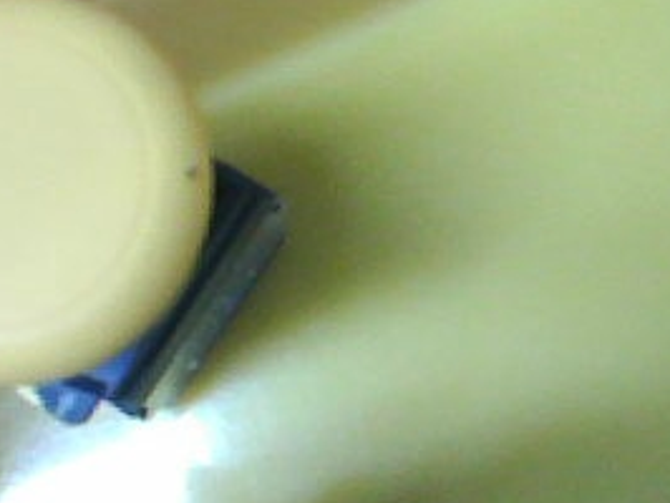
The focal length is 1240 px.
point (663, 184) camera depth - 7.6 in.
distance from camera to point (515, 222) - 7.5 in.
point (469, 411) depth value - 7.4 in.
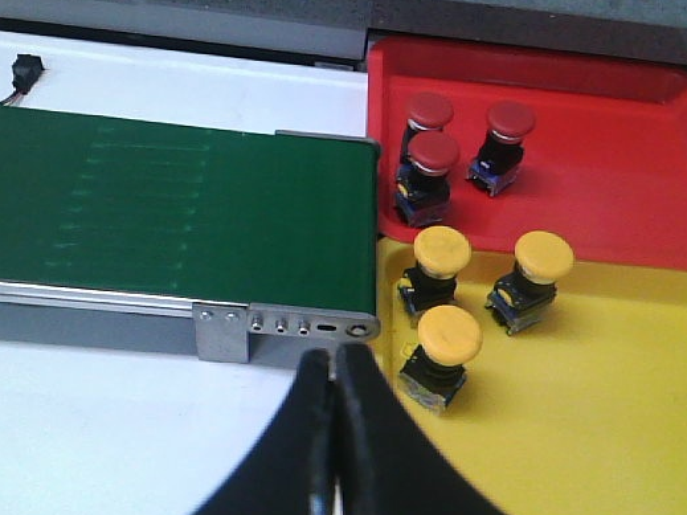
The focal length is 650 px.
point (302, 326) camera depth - 15.7 in.
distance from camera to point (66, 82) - 23.2 in.
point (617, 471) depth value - 16.7 in.
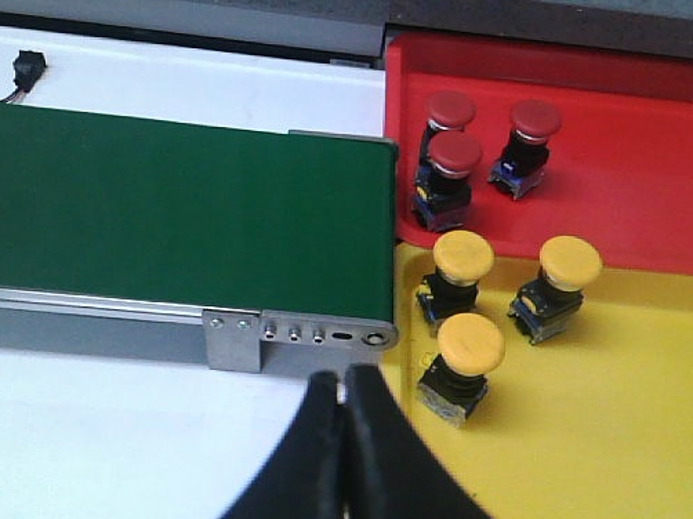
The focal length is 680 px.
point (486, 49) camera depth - 24.3 in.
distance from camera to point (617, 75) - 24.7 in.
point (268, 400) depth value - 17.1 in.
